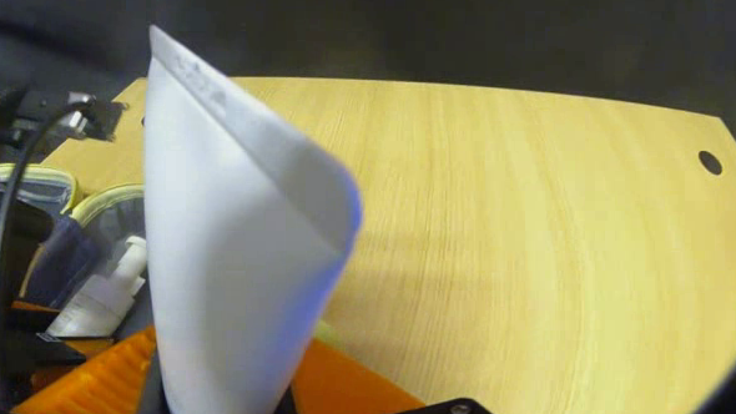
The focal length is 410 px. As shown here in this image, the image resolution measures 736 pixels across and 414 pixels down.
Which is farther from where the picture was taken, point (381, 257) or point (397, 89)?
point (397, 89)

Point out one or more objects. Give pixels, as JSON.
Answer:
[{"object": "white tube", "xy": [237, 253]}]

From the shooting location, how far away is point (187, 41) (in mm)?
493

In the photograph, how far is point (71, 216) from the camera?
0.28 metres

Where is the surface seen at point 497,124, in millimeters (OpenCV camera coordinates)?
(176, -111, 505)

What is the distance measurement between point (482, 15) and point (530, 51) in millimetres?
91

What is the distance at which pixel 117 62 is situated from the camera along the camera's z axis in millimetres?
527

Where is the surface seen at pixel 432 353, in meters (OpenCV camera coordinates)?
(0.060, 0.128, 0.299)

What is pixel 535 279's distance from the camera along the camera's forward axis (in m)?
0.34

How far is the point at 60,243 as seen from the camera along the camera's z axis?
257 mm

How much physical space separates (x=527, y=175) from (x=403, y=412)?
1.310 ft

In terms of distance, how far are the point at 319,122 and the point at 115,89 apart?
393 mm

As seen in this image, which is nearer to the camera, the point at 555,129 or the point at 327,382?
the point at 327,382

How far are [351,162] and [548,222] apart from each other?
0.23 meters

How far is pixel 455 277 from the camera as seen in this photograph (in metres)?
0.35

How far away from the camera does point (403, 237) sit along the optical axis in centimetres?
37.8

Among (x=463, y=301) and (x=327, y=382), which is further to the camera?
(x=463, y=301)

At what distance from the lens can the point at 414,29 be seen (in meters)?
0.47
